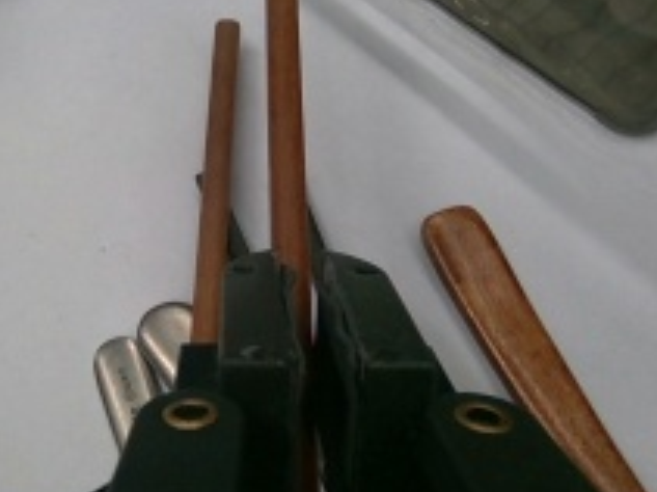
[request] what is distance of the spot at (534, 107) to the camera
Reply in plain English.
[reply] Around 20.3cm.
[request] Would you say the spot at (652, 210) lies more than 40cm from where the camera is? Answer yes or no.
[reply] No
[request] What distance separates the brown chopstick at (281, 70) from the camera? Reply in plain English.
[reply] 11.6cm from the camera.
